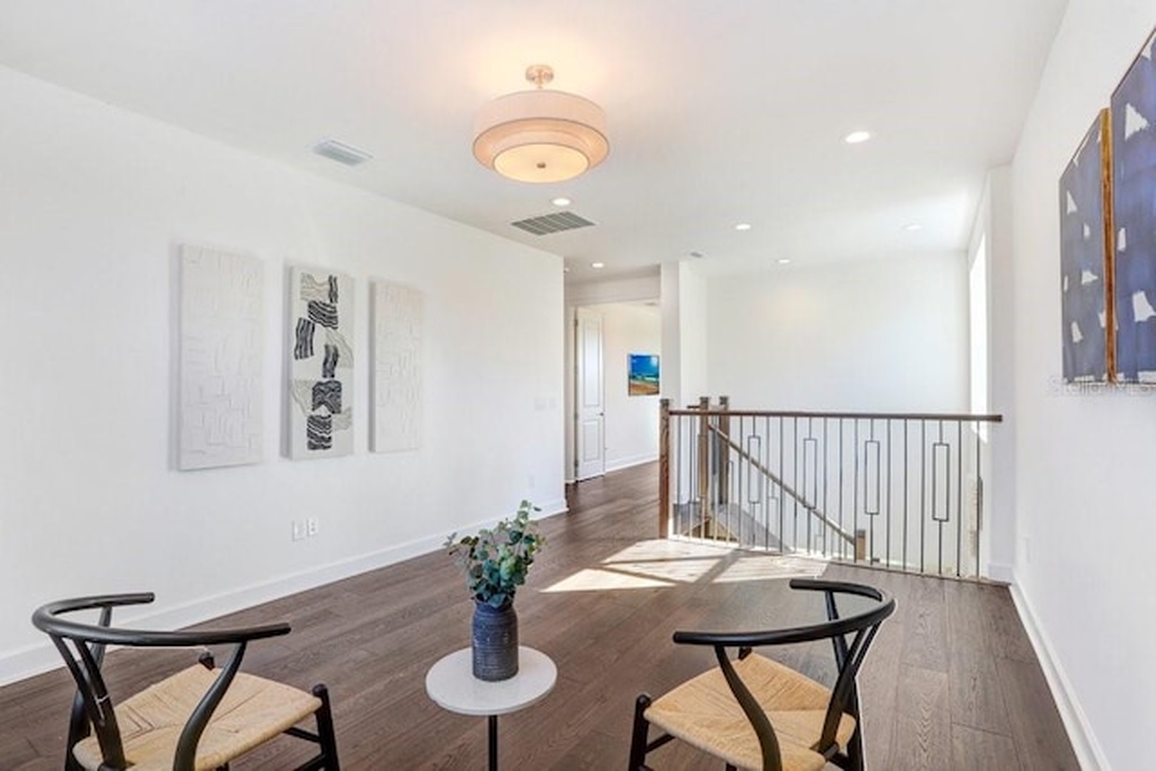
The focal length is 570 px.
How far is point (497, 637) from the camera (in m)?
1.682
